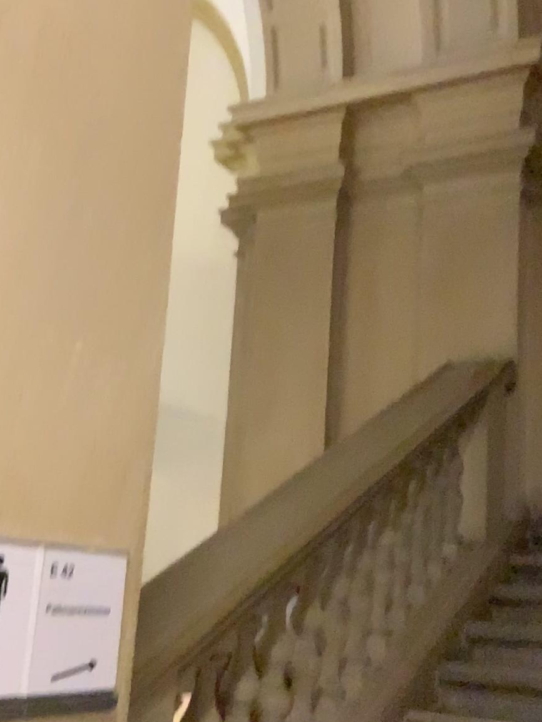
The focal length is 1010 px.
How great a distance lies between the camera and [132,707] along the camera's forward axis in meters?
2.30

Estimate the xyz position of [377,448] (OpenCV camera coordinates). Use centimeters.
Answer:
(40, 33, 381)

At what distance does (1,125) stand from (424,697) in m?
2.76

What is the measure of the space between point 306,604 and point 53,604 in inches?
74.2

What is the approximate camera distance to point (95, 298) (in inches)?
64.0

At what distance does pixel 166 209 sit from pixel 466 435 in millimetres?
3139

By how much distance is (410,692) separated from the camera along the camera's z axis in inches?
139

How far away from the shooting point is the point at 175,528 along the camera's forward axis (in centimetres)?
296

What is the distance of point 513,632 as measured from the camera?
393cm

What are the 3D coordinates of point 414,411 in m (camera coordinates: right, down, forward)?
(0.60, 0.21, 4.18)

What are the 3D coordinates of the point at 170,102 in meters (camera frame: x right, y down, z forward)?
(-0.18, -0.48, 1.86)

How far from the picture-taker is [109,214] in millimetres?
1669

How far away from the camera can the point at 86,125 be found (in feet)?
5.35

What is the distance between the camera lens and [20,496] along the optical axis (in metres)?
1.45

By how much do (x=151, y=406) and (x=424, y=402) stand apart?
105 inches

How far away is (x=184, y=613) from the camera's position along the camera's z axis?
2.56 meters
